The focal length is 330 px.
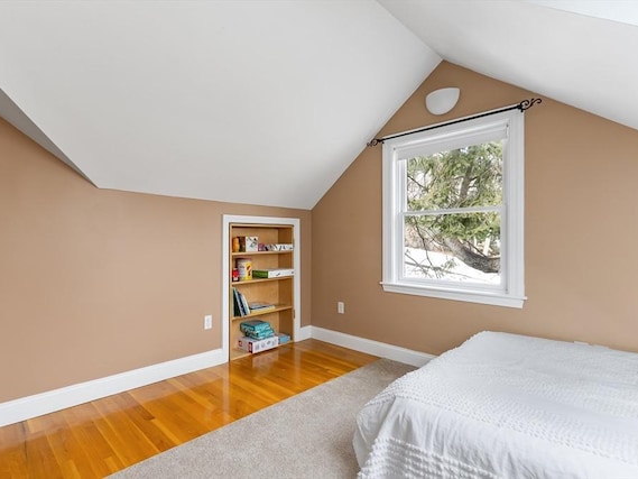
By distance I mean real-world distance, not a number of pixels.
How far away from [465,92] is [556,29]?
122 centimetres

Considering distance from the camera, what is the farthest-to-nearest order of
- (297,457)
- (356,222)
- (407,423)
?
1. (356,222)
2. (297,457)
3. (407,423)

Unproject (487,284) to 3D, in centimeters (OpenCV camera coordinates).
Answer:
(130, 35, 260)

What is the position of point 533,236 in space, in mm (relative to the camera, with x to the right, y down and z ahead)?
(1464, -24, 2319)

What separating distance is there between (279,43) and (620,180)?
218 cm

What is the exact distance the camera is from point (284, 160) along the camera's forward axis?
9.31ft

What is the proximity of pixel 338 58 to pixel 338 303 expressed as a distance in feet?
7.48

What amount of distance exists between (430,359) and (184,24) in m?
2.85

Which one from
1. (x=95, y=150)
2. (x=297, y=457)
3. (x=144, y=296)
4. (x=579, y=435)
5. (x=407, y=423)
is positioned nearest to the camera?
(x=579, y=435)

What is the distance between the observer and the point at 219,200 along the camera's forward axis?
2.90 meters

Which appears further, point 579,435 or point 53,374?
point 53,374

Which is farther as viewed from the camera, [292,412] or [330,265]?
[330,265]

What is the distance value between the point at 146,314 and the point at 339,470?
1766 mm

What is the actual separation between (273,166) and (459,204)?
1.59m

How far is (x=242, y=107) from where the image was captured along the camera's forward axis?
7.12 ft

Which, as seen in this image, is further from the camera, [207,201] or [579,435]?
[207,201]

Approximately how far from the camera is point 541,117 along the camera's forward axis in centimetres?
229

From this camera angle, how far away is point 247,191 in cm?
295

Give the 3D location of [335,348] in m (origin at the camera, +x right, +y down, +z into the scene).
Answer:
(0.16, 1.11, 3.35)

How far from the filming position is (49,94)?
1.61 metres

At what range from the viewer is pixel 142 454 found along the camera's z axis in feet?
5.36

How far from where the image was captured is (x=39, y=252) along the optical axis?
77.8 inches

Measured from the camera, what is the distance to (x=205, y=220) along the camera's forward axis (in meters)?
2.83
